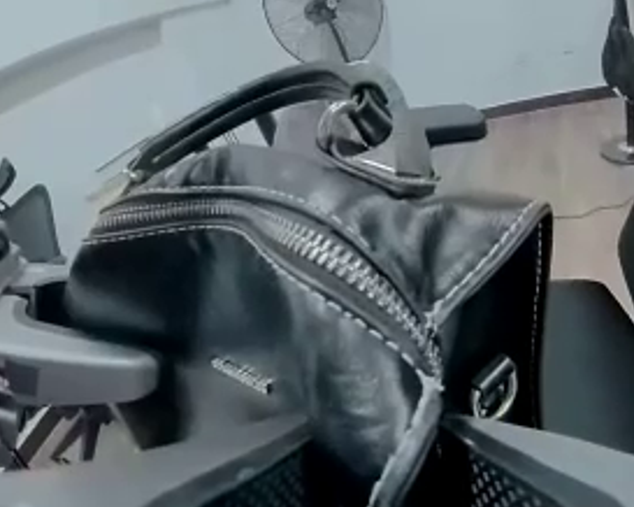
Is the spot at <347, 54> or the spot at <474, 124> the nearer one? Tell me briefly. the spot at <474, 124>
If I'm looking through this camera, how far away is the spot at <96, 345> (cm)? Roughly is fine. Tell me briefly. I'd say 16 cm.
What's the depth to the spot at <179, 105> (cm)? Roughly is fine. Tell me briefly. Roughly 211 cm.
What depth would a depth sensor at the camera report for the spot at <442, 129> (cm)? Roughly is fine. Tell me briefly. Roughly 31 cm from the viewpoint.
